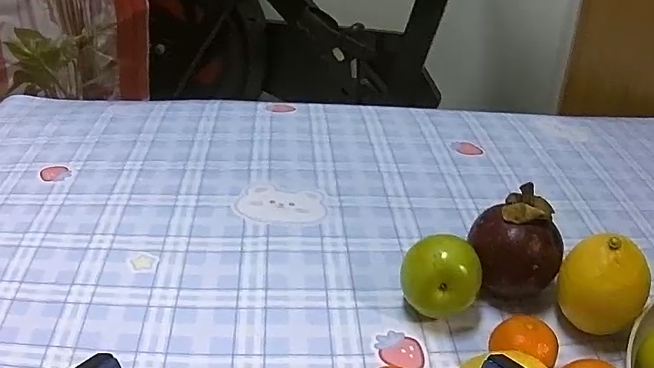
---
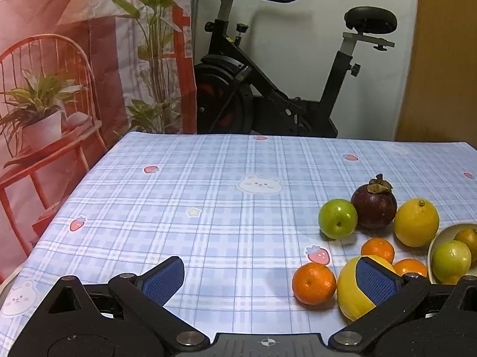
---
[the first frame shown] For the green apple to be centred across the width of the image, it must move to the left.
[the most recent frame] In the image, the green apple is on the right.
